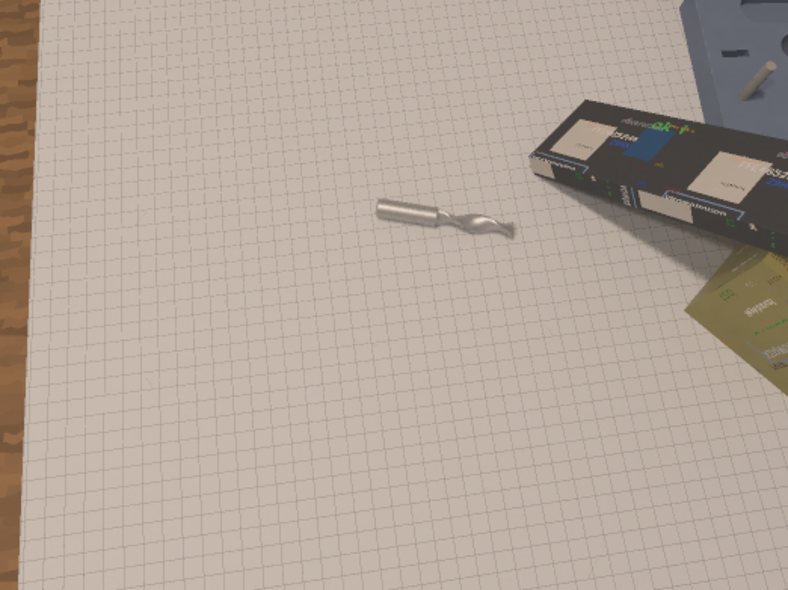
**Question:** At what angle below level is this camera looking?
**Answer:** About 73 deg.

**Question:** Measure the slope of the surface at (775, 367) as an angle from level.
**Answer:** About 90 deg.

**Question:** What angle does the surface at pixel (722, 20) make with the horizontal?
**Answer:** About 0 deg.

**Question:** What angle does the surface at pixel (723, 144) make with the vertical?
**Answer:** About 55 deg.

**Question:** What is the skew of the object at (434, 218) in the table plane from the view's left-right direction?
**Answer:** About 9 deg.

